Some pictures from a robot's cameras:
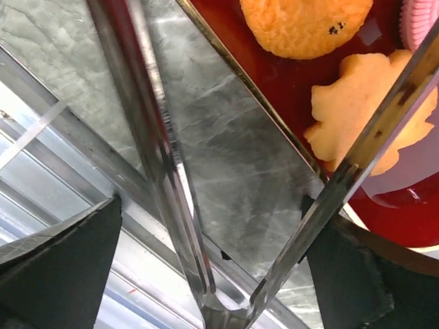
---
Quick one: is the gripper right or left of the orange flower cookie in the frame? left
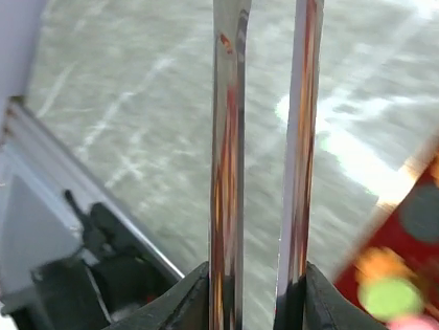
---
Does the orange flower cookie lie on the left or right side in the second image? right
